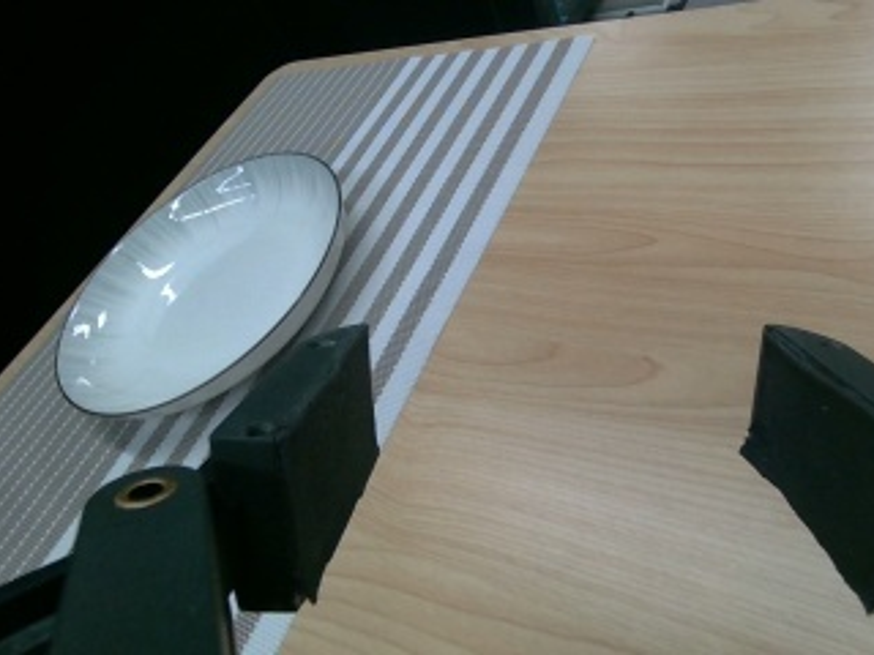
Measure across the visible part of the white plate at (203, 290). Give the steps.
Real size ≈ 17.7 cm
Opposite edges: (86, 408), (327, 167)
Size in the image = √((327 − 86)² + (408 − 167)²) = 341 px
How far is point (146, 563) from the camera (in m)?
0.055
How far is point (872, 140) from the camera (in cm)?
25.0
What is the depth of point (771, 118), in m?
0.279
